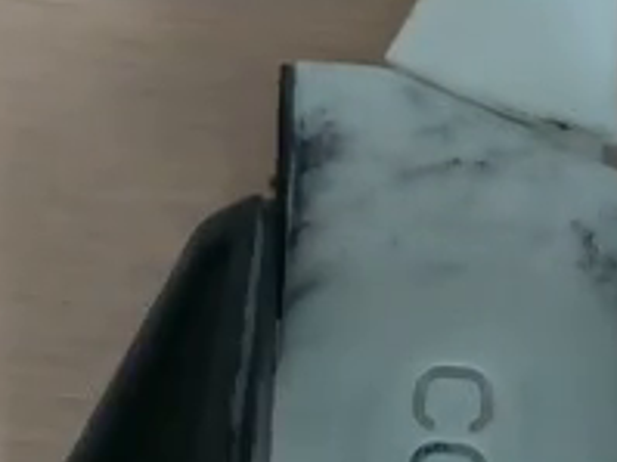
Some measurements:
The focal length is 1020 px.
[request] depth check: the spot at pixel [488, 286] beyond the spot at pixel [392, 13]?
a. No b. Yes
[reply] a
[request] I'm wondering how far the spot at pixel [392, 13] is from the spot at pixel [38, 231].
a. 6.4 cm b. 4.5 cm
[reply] a
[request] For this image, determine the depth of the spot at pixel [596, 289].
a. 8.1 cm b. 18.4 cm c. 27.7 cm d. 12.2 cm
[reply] d
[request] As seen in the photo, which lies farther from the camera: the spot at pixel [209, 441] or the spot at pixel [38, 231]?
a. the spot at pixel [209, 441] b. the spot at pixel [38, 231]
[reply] b
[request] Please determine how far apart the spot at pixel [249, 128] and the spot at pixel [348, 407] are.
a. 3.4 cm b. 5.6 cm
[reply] b
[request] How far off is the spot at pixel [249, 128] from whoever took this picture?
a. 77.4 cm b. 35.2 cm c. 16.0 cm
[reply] c
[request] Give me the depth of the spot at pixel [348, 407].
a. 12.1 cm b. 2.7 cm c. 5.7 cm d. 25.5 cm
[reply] a
